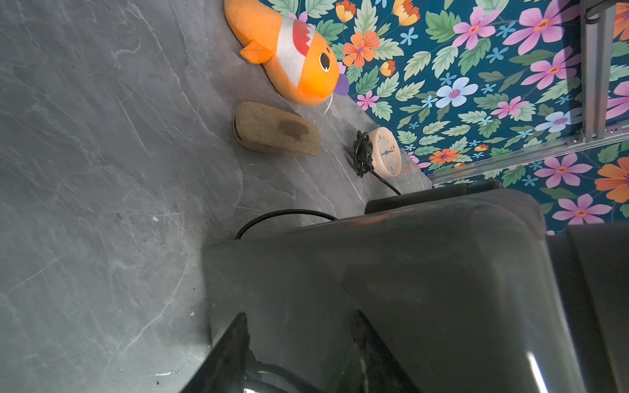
Gripper-view vertical move to the grey boxy steel coffee machine at pixel x=390, y=279: Up
the grey boxy steel coffee machine at pixel x=390, y=279 left/right of gripper: Right
